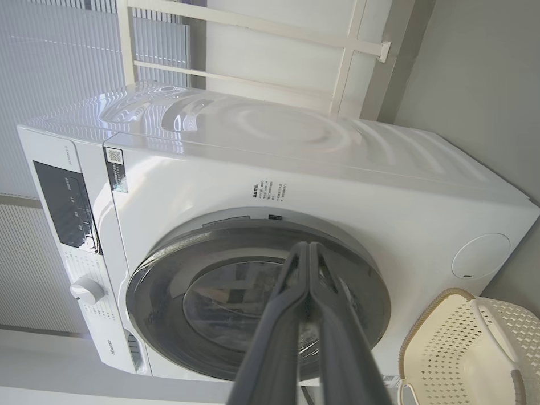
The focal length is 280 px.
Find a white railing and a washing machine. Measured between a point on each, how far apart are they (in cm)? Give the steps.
White railing: pixel (349, 43), depth ~ 102.4 cm
Washing machine: pixel (193, 178), depth ~ 39.1 cm
Difference in the image plane ~ 65.4 cm
Depth difference = 102.4 - 39.1 = 63.3 cm
Distance = sqrt(difference in the image plane**2 + depth difference**2) = sqrt(65.4**2 + 63.3**2) = 91.0 cm
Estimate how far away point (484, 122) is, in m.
0.641
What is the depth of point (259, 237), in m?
0.393
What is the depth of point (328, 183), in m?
0.406
